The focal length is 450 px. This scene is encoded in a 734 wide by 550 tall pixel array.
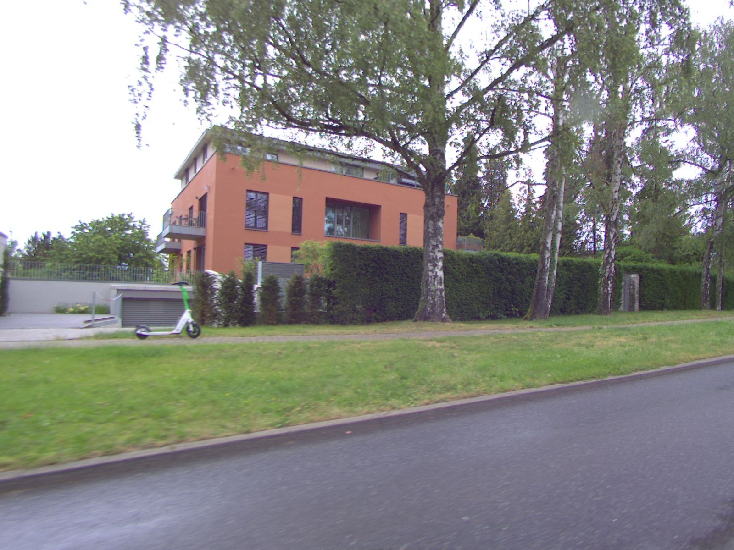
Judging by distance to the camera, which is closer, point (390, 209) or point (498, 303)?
point (498, 303)

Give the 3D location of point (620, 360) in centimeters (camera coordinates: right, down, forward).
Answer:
(438, 141, 764)

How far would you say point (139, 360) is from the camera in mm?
6803

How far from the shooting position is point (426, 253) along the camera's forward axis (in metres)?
14.0

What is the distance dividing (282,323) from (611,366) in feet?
29.0

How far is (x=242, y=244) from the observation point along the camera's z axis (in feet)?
86.5

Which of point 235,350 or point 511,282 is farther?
point 511,282

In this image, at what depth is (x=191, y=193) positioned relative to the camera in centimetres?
3085

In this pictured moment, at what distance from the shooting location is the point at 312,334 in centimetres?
932

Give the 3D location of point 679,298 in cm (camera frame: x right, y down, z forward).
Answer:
(1947, 138, 2754)

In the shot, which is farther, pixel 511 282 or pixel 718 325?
pixel 511 282

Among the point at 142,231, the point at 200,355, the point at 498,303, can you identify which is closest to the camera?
the point at 200,355

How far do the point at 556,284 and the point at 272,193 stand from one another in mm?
16653

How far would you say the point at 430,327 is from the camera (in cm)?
1181

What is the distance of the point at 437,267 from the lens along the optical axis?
14.2m

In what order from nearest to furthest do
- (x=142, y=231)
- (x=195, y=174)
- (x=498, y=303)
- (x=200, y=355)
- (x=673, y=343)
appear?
(x=200, y=355)
(x=673, y=343)
(x=498, y=303)
(x=195, y=174)
(x=142, y=231)

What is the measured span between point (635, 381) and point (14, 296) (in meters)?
23.6

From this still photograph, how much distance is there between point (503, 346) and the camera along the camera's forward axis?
842 cm

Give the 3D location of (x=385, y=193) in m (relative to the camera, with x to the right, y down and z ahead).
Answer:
(1.26, -5.40, 31.28)

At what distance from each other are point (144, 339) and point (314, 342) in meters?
3.09

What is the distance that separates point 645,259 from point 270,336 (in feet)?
79.4

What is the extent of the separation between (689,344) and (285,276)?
42.4 feet

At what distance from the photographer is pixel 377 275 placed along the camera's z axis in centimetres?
1561
